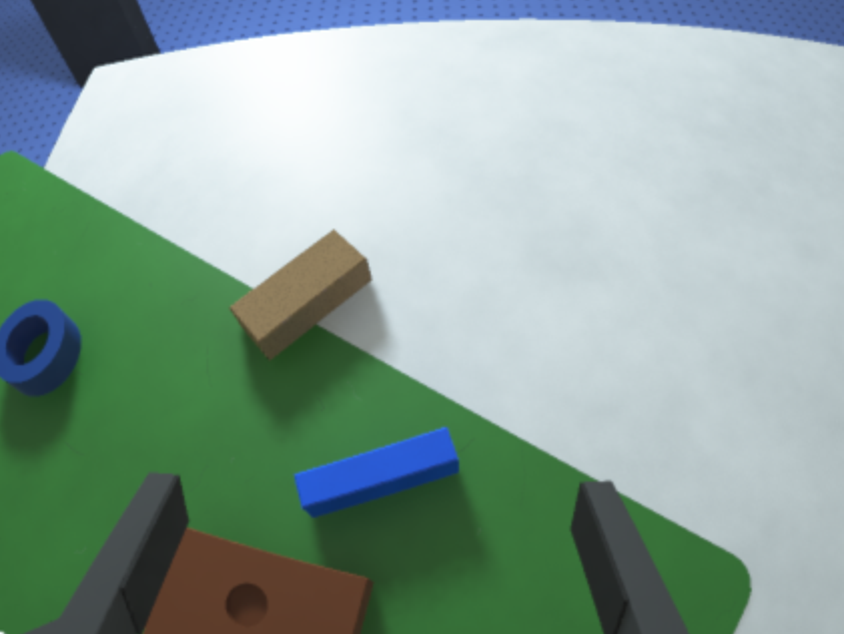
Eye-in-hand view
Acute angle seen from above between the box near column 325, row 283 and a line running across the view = 42 deg
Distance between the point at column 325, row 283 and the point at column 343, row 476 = 9.7 centimeters
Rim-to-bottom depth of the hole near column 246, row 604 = 0.5 centimeters
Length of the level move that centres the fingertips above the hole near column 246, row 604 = 7.2 centimeters
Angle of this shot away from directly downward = 30 deg
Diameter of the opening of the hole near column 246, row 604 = 1.9 centimeters
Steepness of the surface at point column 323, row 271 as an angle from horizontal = 0 deg
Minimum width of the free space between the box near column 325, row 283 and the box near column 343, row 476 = 6.8 centimeters
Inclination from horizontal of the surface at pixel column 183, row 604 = 0 deg
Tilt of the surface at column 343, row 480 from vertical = 89 deg
